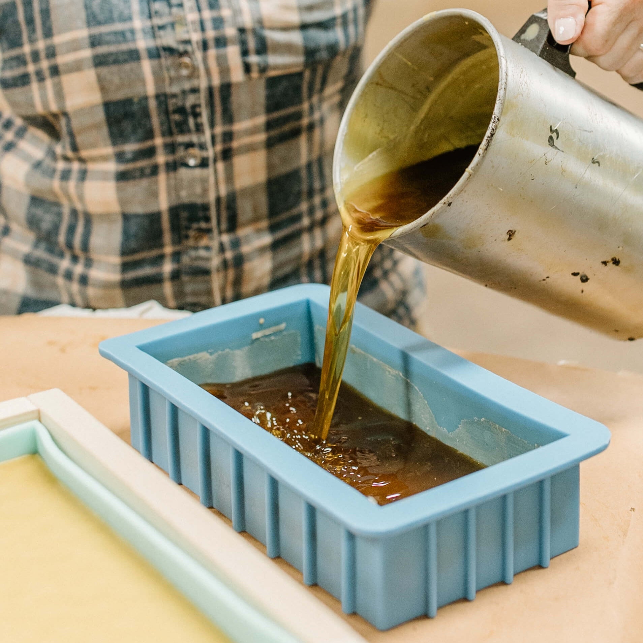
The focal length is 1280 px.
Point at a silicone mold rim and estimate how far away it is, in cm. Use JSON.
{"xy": [323, 481], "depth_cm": 56.3}
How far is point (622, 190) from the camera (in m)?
0.639
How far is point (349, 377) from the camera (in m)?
0.725
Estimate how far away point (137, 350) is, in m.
0.681
